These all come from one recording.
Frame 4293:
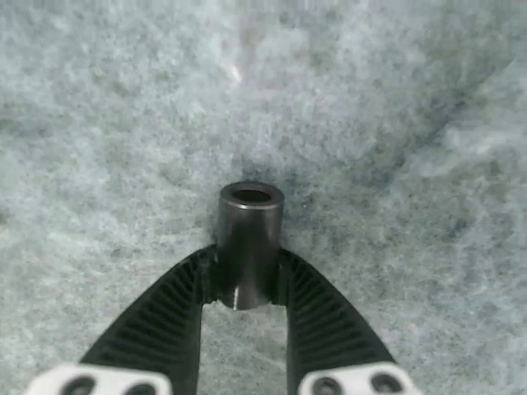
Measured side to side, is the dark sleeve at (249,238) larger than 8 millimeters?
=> yes
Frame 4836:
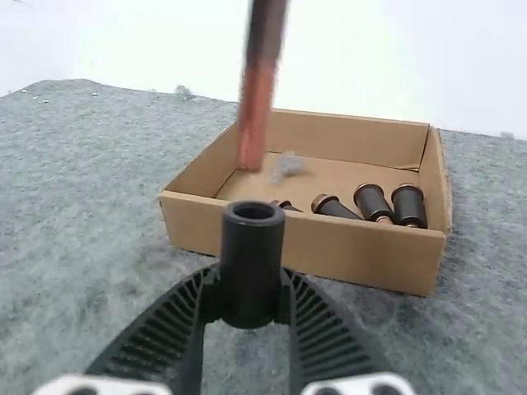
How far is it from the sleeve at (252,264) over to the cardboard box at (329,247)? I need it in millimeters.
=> about 99 millimeters
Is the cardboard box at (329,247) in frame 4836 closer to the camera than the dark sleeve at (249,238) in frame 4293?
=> no
